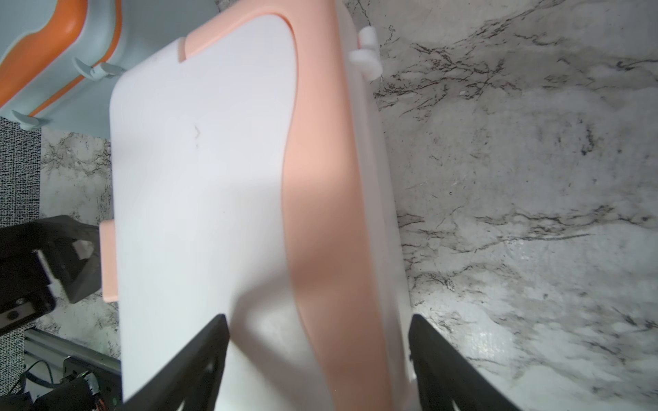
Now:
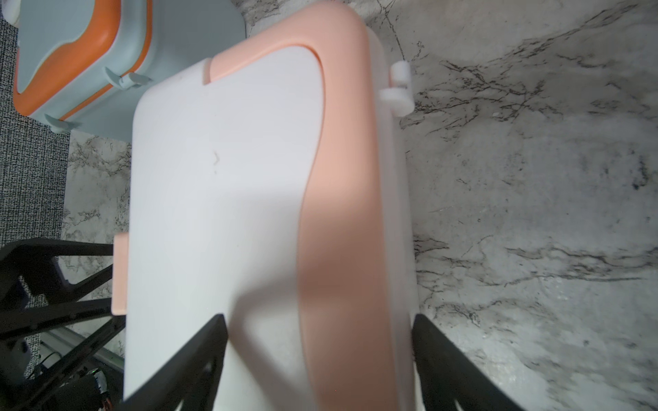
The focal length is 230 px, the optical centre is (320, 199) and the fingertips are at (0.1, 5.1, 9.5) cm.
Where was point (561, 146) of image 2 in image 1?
[520, 119]
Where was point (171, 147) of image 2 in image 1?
[149, 131]
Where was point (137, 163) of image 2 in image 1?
[118, 151]
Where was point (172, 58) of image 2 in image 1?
[145, 45]
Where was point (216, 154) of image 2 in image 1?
[197, 130]
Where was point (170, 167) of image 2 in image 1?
[150, 151]
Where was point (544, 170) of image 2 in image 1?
[506, 142]
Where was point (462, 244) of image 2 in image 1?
[436, 216]
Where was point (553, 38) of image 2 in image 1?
[511, 19]
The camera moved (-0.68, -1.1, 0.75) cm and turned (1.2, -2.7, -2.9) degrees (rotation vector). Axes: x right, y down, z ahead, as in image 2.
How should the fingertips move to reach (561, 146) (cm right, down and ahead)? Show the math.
In image 1: (520, 119)
Lens distortion: small
Corrected for the turn = (520, 119) rotated by (-1.2, 2.7, 2.9) degrees = (542, 132)
Shift in x = 542 - 561 = -19 px
Pixels from centre = 542 - 320 = 222 px
Depth = (focal length × move right - pixels from centre × move ahead) / shift = (230 × (-0.68) - 222 × 0.75) / (-19) = (-156.4 - 166.5) / (-19) = -322.9 / (-19) = 17.0 cm
Right of the camera ≈ 17.9 cm
Down from the camera ≈ -3.7 cm
From the fingertips = (right, down, depth) - fingertips = (17.9, -3.7, 17.0) - (0.1, 5.1, 9.5) = (17.8, -8.8, 7.5) cm
Between the fingers? no
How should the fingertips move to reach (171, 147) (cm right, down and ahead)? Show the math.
In image 1: (149, 131)
Lens distortion: small, but non-square pixels can throw off triangulation
Depth by eye ≈ 11.8 cm
Right of the camera ≈ -7.7 cm
Down from the camera ≈ -2.5 cm
From the fingertips = (right, down, depth) - fingertips = (-7.7, -2.5, 11.8) - (0.1, 5.1, 9.5) = (-7.8, -7.6, 2.3) cm
Between the fingers? no
